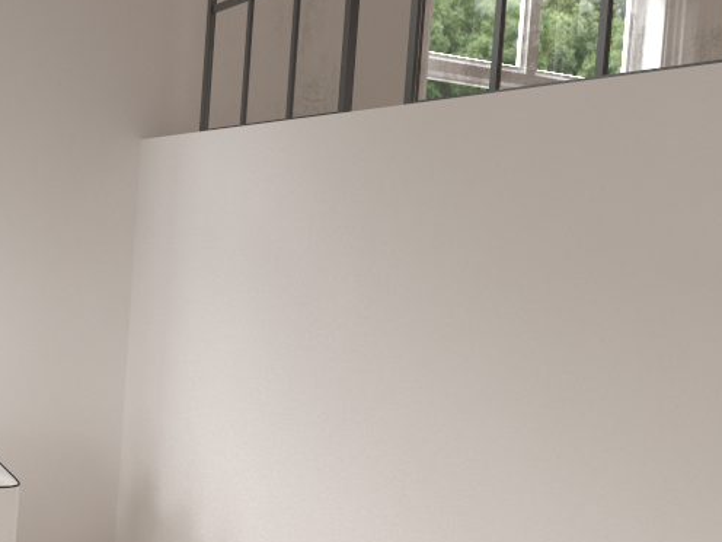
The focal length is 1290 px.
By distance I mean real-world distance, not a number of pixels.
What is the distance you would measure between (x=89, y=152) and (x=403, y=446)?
82.5 inches

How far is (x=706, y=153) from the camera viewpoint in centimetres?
173

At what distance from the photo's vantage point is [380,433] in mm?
2584

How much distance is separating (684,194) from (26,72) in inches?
111

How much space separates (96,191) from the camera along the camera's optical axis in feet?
13.9

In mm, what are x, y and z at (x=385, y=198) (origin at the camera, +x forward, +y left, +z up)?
(2633, -50, 145)

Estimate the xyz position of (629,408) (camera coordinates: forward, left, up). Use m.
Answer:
(1.85, -0.39, -0.20)

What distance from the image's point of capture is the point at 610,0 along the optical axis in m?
2.17

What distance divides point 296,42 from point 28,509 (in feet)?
5.85

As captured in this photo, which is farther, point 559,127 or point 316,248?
point 316,248

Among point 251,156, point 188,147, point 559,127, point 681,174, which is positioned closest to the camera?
point 681,174

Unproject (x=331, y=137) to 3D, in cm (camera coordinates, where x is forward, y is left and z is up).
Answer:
(290, 6, 29)

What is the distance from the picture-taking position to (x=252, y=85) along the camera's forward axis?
3730 millimetres

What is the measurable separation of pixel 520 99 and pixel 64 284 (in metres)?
2.38

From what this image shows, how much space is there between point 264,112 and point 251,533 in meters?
1.17

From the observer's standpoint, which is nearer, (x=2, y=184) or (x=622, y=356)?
(x=622, y=356)

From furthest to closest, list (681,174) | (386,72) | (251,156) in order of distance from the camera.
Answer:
(386,72)
(251,156)
(681,174)

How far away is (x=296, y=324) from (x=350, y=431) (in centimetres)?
39

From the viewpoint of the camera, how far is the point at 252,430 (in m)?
3.23

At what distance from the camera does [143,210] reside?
166 inches

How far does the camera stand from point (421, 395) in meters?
2.44

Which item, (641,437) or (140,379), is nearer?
(641,437)

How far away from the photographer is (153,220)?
4115 millimetres
